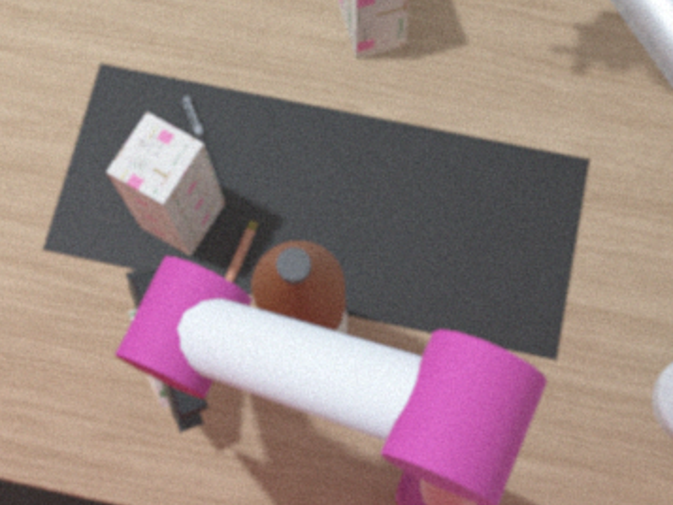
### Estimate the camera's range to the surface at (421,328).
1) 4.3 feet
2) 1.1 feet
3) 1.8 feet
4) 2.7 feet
1)

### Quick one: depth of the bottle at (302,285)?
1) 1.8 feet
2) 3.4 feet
2)

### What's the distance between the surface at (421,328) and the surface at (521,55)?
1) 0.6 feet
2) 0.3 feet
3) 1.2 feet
3)

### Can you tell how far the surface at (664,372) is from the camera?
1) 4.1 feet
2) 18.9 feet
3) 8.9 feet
1)

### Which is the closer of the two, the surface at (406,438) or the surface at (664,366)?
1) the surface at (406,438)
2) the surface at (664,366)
1)

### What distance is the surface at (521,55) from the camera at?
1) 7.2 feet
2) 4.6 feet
2)

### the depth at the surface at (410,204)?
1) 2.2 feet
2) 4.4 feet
2)

